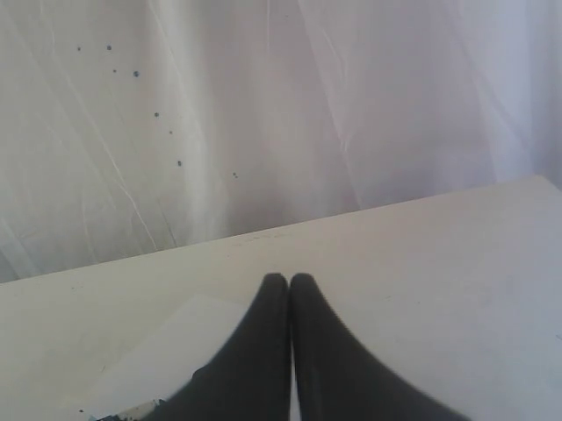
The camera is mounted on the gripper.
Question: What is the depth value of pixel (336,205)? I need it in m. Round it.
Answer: I'd estimate 0.85 meters.

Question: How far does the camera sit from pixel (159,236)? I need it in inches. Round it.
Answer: That's 38 inches.

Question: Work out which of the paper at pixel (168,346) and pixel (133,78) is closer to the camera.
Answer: The paper at pixel (168,346), by the look of it.

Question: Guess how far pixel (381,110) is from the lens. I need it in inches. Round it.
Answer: Approximately 30 inches.

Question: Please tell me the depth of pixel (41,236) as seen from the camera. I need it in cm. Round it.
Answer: It's about 102 centimeters away.

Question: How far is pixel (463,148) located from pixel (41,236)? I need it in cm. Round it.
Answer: ~93 centimeters

